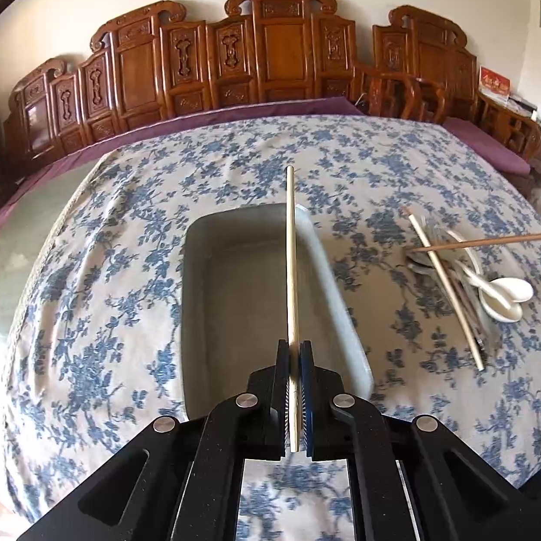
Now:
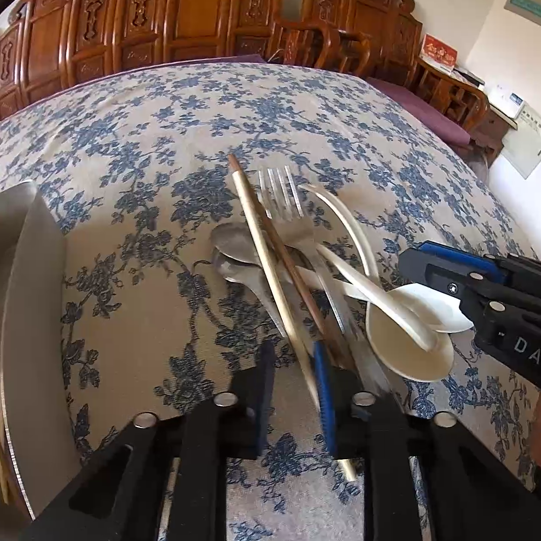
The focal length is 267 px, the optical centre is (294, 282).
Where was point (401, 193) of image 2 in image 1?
[487, 229]
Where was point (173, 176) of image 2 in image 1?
[362, 214]
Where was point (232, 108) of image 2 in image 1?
[372, 164]
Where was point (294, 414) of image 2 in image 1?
[454, 337]
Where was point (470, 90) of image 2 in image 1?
[526, 121]
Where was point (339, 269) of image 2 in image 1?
[465, 272]
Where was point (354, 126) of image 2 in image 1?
[451, 179]
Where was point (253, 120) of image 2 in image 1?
[392, 176]
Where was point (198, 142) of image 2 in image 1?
[365, 191]
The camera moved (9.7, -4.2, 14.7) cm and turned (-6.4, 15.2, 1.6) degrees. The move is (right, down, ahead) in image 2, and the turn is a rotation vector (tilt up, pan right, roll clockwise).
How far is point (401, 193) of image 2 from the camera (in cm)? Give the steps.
In image 1: (487, 229)
Lens distortion: too large to triangulate
Depth ≈ 24.5 cm
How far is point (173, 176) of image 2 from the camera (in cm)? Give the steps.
In image 1: (362, 214)
Lens distortion: too large to triangulate
Depth ≈ 19.2 cm
